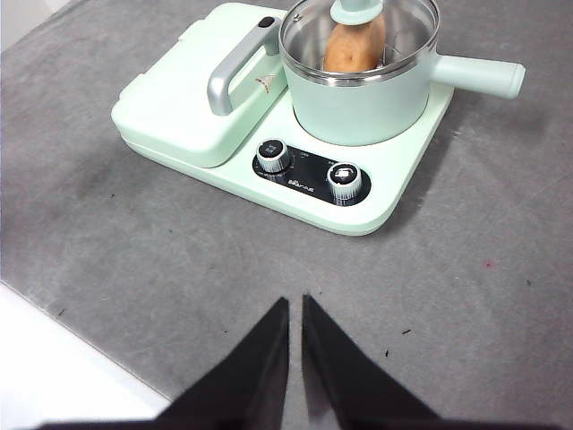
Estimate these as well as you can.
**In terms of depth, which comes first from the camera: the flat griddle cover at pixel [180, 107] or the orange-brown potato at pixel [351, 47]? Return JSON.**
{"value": "orange-brown potato"}

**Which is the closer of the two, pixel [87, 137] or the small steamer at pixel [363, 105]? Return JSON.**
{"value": "small steamer at pixel [363, 105]"}

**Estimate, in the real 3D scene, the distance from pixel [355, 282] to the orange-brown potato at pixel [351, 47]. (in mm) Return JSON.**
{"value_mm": 232}

